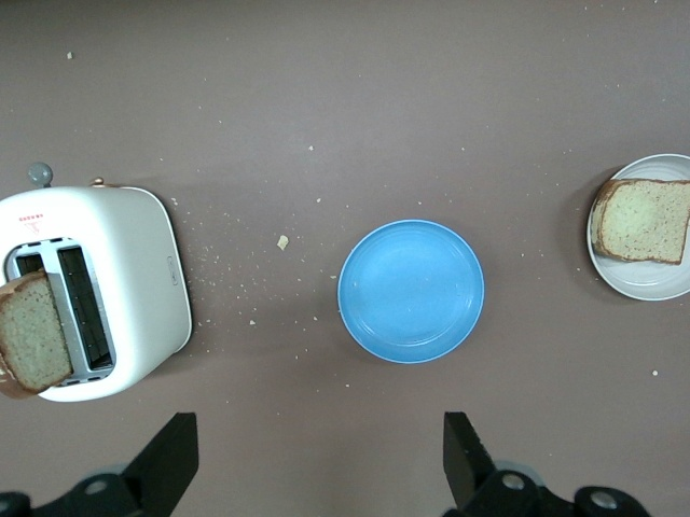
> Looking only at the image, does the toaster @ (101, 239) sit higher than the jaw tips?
yes
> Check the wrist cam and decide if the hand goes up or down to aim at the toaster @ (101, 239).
up
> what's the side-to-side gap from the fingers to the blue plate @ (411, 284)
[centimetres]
9.7 to the right
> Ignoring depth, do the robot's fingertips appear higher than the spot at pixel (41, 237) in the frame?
no
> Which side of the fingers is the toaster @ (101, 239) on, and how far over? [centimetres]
23.4 to the left
